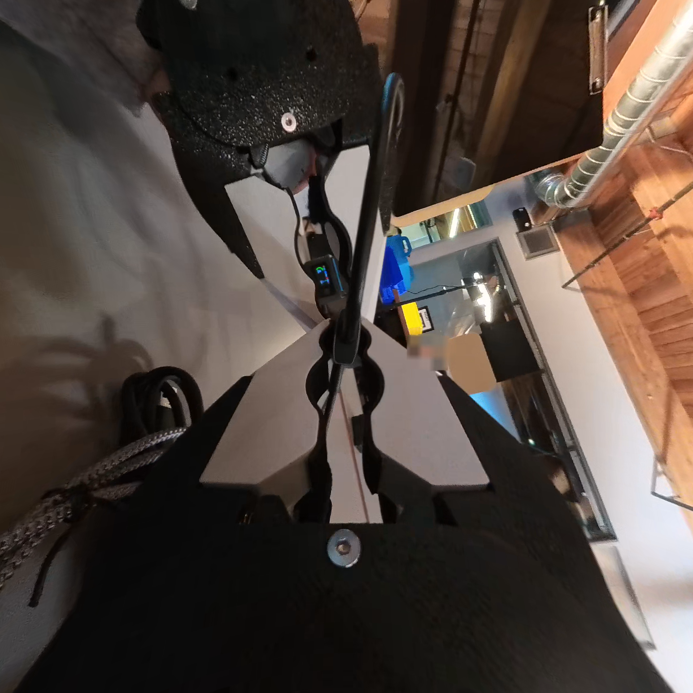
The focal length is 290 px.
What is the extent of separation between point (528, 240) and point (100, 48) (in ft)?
14.94

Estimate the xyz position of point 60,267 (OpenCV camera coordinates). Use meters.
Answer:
(-0.119, -0.033, 0.121)

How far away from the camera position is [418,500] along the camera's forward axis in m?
0.06

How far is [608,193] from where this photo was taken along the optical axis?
322.6 centimetres

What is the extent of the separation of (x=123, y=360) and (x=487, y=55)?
66.0 centimetres

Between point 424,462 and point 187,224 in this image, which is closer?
point 424,462

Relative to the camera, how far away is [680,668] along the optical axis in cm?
278.0

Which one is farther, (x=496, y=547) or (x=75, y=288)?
(x=75, y=288)

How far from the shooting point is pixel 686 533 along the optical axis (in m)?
2.93

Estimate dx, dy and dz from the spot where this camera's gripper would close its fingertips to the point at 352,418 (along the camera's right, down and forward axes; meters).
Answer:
(0.011, 0.148, 0.388)

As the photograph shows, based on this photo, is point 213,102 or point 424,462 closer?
point 424,462

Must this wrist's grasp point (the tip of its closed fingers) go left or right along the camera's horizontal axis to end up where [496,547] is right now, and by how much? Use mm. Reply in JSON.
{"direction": "right", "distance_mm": 27}

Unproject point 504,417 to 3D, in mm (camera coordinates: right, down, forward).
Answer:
(1960, 883, 3601)

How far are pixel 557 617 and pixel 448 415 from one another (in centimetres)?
4.3

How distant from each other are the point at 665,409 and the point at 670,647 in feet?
7.48

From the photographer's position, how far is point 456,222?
421.8 centimetres

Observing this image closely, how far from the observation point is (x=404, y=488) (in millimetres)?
68

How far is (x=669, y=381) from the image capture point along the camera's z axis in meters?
3.10

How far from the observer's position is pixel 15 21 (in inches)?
4.37

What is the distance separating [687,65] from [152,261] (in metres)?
2.92

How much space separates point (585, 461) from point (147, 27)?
14.405ft

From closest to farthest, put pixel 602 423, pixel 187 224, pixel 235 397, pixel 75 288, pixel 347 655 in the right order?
pixel 347 655 → pixel 235 397 → pixel 75 288 → pixel 187 224 → pixel 602 423

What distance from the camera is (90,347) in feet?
0.41

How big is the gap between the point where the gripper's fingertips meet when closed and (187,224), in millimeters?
151

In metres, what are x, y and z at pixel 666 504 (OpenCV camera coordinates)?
(3.313, 1.637, 3.014)

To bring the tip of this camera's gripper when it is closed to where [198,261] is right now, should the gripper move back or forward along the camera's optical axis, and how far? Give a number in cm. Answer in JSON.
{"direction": "forward", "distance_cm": 6.1}

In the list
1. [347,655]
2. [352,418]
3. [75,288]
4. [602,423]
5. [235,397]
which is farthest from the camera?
[602,423]
